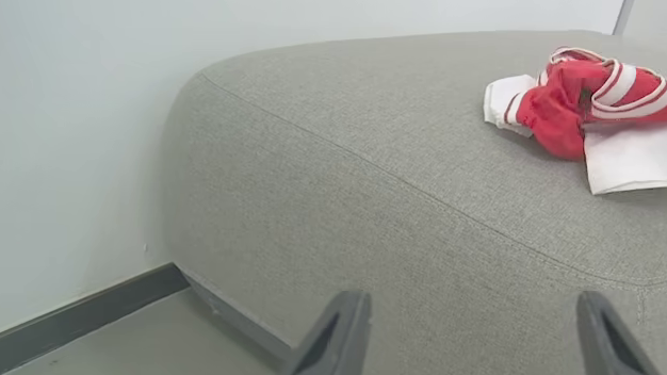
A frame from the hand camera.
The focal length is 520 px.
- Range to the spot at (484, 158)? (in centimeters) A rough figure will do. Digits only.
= 42
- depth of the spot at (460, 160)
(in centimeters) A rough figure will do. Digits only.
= 42
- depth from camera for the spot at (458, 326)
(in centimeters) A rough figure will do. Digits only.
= 37
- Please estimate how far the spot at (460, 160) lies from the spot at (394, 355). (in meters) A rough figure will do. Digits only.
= 0.17
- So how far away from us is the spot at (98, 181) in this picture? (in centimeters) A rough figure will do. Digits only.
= 61
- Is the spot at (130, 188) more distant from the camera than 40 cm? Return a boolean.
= true
